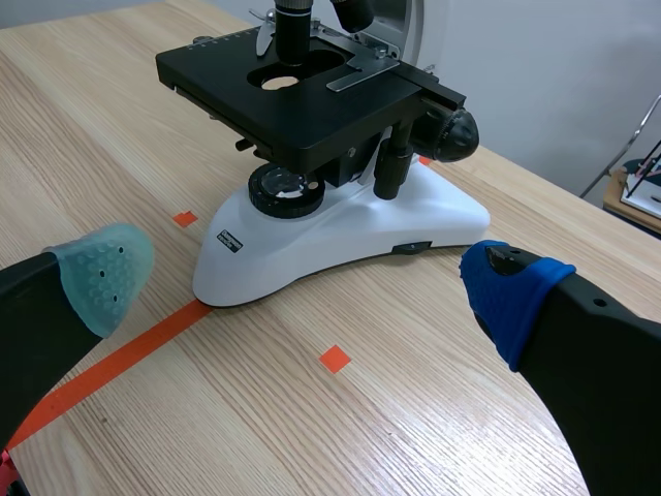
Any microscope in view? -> yes
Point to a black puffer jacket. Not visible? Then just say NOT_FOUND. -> NOT_FOUND
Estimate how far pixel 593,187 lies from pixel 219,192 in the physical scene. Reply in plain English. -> The distance is about 1316 millimeters.
